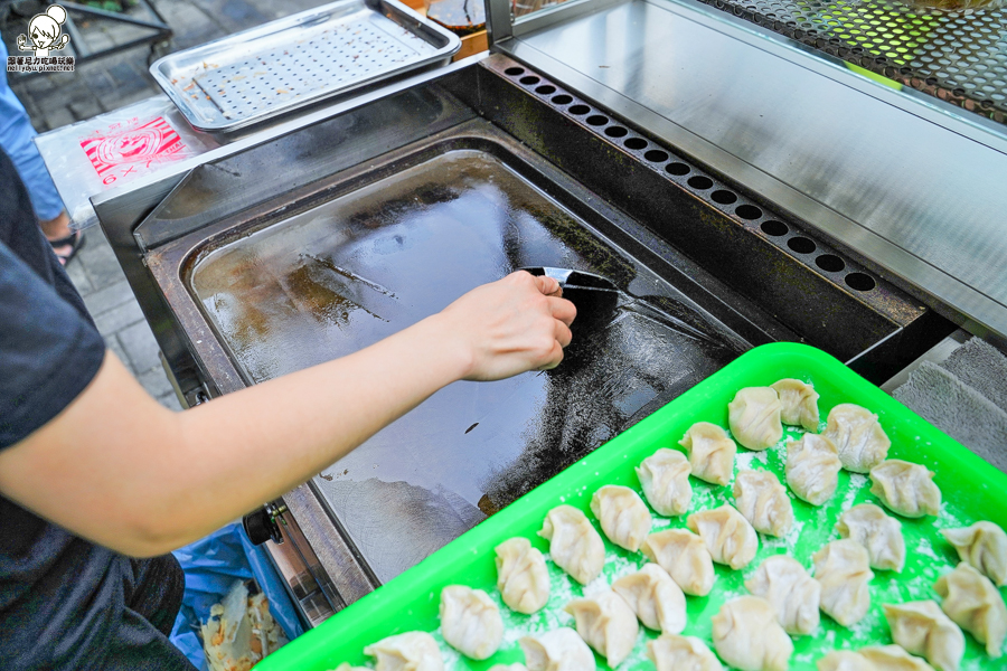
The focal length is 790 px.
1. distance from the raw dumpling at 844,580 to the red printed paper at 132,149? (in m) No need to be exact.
It's about 0.89 m.
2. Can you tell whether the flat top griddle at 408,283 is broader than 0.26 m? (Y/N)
Y
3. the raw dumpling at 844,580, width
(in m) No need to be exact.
0.04 m or so.
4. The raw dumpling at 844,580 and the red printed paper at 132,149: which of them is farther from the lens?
the red printed paper
